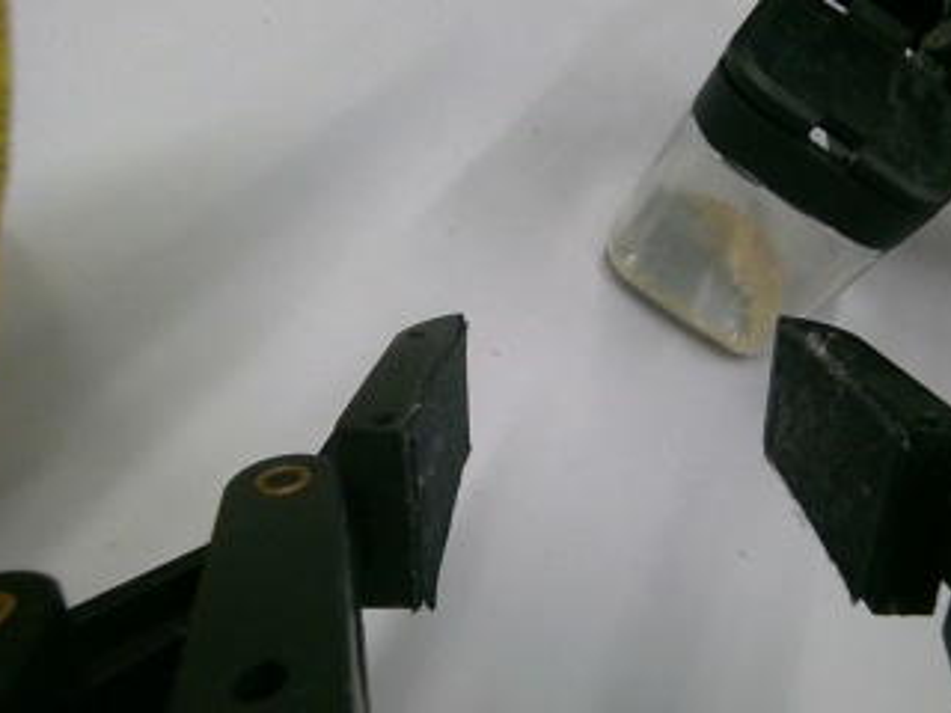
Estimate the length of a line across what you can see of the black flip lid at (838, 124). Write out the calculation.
Physical size: about 7.2 cm
Opposite edges: (730, 48), (949, 201)
Size in the image = sqrt((949 - 730)^2 + (201 - 48)^2) = 267 px
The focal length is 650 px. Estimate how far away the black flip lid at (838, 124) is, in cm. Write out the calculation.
Distance = focal length * physical size / size in the image = 650 * 7.2 / 267 = 17.5 cm
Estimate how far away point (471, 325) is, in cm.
20.2
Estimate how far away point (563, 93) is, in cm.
27.7
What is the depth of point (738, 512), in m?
0.203
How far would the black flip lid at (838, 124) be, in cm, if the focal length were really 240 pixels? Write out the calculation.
Distance = focal length * physical size / size in the image = 240 * 7.2 / 267 = 6.5 cm
